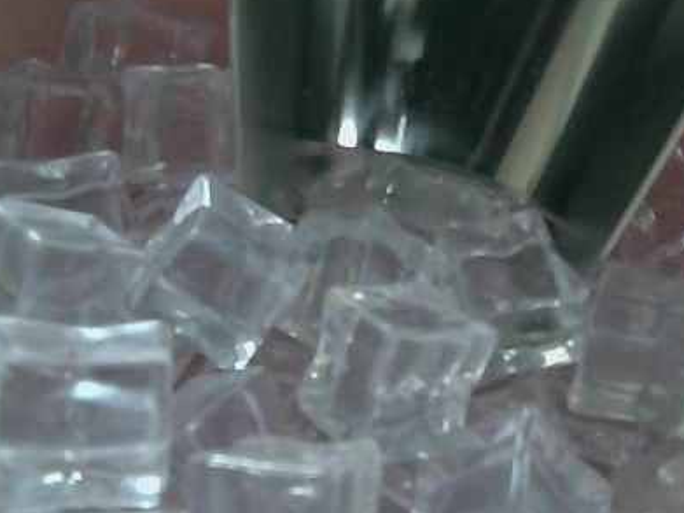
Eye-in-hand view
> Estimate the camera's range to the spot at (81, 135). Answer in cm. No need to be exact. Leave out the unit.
19
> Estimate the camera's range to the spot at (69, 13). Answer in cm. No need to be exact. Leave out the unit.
20
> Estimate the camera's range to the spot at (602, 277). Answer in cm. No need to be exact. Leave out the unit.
15
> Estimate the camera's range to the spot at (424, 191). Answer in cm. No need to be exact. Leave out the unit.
16
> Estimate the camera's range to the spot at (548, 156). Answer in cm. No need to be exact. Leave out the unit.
15
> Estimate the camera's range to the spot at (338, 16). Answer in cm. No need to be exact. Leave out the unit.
16
